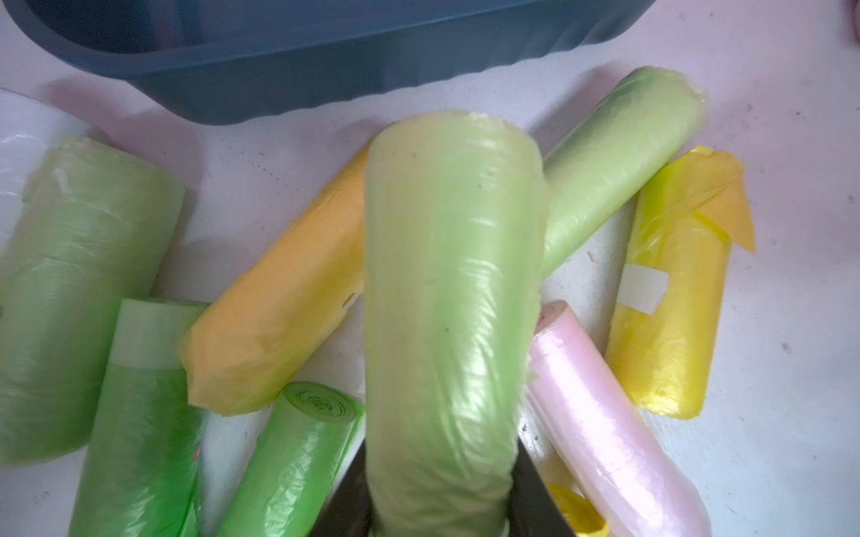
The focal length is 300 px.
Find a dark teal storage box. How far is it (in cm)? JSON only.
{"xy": [231, 60], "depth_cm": 12.2}
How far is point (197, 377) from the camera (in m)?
0.127
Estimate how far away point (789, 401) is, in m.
0.204
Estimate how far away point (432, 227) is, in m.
0.062
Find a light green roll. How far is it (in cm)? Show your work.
Location: (649, 116)
Edges: (571, 132), (633, 195)
Apparent span = sqrt((633 - 571)^2 + (195 - 132)^2) = 88 px
Real span: about 4.9 cm
Depth = focal length * real span / apparent span = 300 * 4.9 / 88 = 16.7 cm
